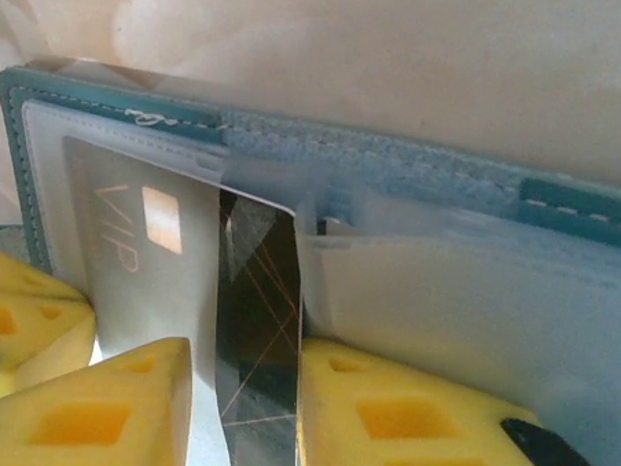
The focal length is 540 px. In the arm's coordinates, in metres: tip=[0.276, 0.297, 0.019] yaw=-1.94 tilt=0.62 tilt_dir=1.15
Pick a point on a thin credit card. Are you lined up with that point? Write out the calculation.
Thin credit card: at (193, 259)
Where the gripper would land if it went straight down: (244, 362)
Gap right in the image ~ -0.010 m
Gap up in the image ~ 0.018 m
Image right, in the arm's axes = (cos(yaw), sin(yaw)) = (cos(-1.94), sin(-1.94)) = (-0.361, -0.933)
Image up, in the arm's axes = (-sin(yaw), cos(yaw)) = (0.933, -0.361)
Move = gap right * image right + gap up * image up = -0.010 * (-0.361, -0.933) + 0.018 * (0.933, -0.361) = (0.020, 0.003) m
Target = tip + move = (0.276, 0.297) + (0.020, 0.003) = (0.296, 0.300) m
Distance to move = sqrt(0.020**2 + 0.003**2) = 0.02022 m
Lined up (within 0.02 m)? 0.02022 >= 0.02, so no
